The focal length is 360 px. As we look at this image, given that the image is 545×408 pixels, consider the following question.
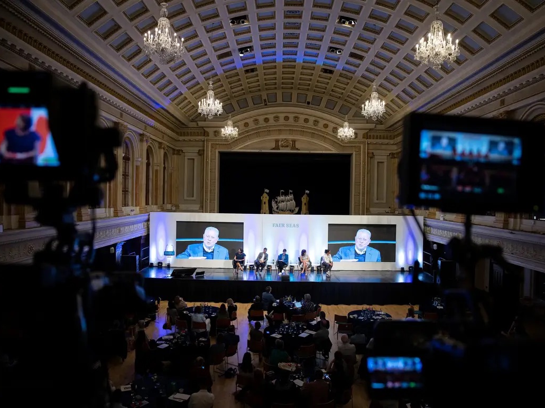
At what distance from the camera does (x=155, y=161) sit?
64.1 feet

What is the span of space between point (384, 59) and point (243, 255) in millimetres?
10824

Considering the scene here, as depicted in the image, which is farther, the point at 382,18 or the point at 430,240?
the point at 430,240

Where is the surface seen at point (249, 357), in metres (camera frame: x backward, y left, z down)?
(-7.08, 0.44, 2.97)

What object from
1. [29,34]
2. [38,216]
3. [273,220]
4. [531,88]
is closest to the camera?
[38,216]

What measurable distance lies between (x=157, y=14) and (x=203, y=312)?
9.98 meters

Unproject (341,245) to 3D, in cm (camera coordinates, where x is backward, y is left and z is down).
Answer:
(-1735, -325, 195)

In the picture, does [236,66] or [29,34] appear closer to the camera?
[29,34]

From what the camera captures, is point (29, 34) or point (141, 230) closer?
point (29, 34)

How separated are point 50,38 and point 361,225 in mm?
13848

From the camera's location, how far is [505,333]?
31.2ft

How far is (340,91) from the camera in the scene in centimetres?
2107

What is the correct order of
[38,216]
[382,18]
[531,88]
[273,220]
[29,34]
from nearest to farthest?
[38,216] < [29,34] < [531,88] < [382,18] < [273,220]

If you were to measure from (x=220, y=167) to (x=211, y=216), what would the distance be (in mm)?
7489

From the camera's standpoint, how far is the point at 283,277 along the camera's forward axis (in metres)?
14.8

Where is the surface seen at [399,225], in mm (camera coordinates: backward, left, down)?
(-17401, -6006, 1026)

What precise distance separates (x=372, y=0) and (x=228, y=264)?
40.3ft

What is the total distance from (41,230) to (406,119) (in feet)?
34.2

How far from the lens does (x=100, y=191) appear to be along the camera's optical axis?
215 cm

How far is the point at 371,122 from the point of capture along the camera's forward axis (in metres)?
22.5

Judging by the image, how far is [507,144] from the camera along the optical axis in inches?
84.9

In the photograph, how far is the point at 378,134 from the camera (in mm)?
22661

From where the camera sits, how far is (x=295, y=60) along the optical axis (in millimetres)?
18600
